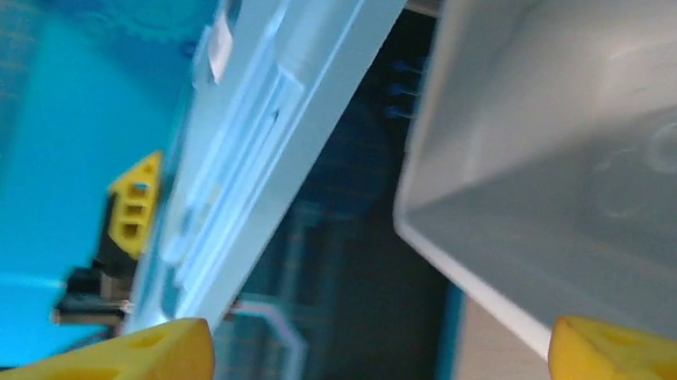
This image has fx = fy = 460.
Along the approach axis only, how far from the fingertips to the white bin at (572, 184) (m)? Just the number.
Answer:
0.328
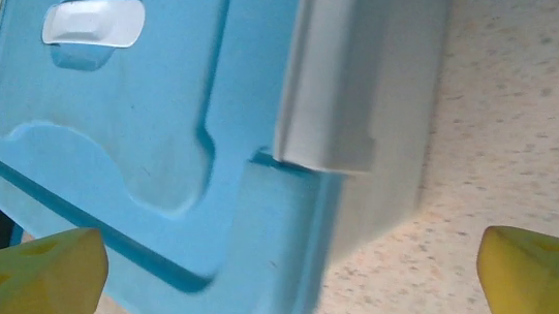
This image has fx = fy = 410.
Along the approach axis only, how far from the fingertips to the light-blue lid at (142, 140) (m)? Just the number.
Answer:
0.079
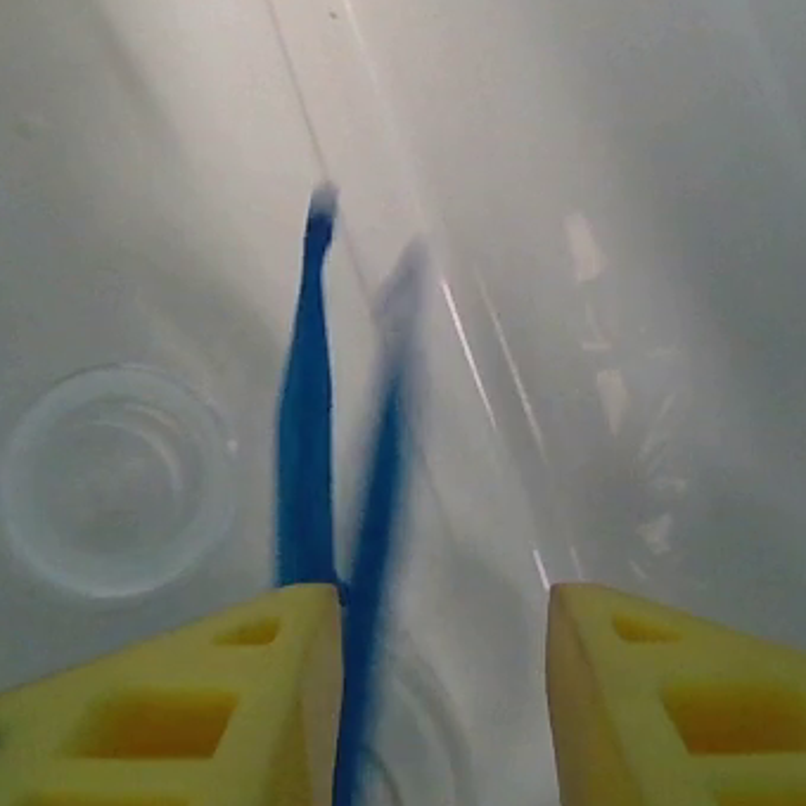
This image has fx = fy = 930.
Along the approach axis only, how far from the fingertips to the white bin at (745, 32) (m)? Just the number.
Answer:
0.090
